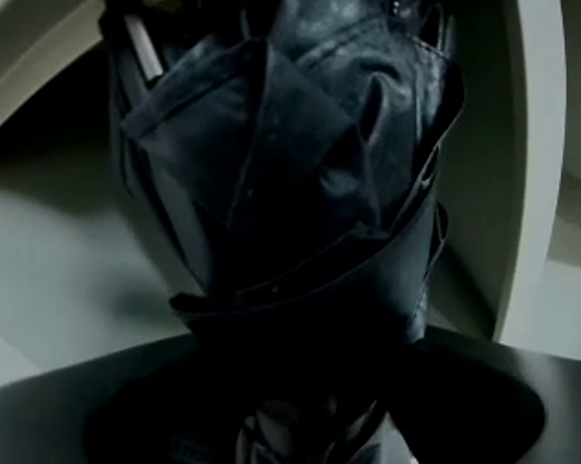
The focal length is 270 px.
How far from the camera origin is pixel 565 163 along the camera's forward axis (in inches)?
11.02

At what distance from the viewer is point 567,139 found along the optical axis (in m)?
0.26

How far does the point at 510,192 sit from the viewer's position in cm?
10.6

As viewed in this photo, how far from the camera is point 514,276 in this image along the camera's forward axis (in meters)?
0.12

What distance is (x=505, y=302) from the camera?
0.466 feet

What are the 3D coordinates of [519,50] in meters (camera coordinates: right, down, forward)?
(0.079, -0.061, 0.064)

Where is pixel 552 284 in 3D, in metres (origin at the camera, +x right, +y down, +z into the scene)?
(0.248, 0.058, 0.200)

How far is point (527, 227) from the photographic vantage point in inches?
4.09

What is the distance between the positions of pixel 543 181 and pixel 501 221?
0.124ft

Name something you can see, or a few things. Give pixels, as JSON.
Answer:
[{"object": "folded black umbrella", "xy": [284, 128]}]

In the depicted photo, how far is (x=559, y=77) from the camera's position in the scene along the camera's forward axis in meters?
0.06

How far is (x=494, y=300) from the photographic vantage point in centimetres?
15.8
